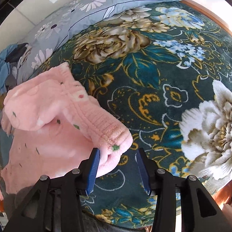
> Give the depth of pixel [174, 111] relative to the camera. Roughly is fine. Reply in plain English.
The range from the camera to pixel [174, 111] is 6 inches.
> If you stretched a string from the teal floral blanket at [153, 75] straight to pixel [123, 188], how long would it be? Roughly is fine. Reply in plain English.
The estimated distance from pixel [123, 188] to the teal floral blanket at [153, 75] is 8 inches.
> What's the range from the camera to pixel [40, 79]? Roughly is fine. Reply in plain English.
Pixel [40, 79] is at a depth of 8 inches.
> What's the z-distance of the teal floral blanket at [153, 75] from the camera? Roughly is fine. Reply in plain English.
The distance from the camera to the teal floral blanket at [153, 75] is 7 inches.
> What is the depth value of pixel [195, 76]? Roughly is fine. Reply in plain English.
The depth of pixel [195, 76] is 6 inches.
